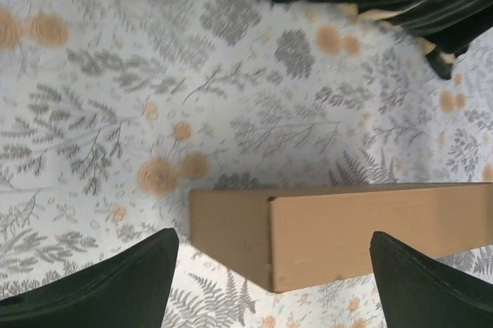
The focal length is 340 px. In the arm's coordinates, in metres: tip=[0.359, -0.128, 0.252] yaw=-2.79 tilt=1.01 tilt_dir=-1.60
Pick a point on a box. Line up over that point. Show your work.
Box: at (289, 236)
Spot straight below the gripper: (161, 215)
Offset right in the image ≈ 0.041 m
Offset up in the image ≈ -0.008 m
Image right, in the arm's axes = (cos(yaw), sin(yaw)) = (cos(-2.79), sin(-2.79)) = (-0.939, -0.344)
Image up, in the arm's axes = (-sin(yaw), cos(yaw)) = (0.344, -0.939)
Move = offset right × image right + offset up × image up = 0.041 × (-0.939, -0.344) + (-0.008) × (0.344, -0.939) = (-0.041, -0.007) m
Target = tip + move = (0.359, -0.128) + (-0.041, -0.007) = (0.318, -0.135) m
Distance to move = √((-0.041)² + (-0.007)²) = 0.042 m
Lined up already (within 0.02 m)? 0.042 ≥ 0.02, so no
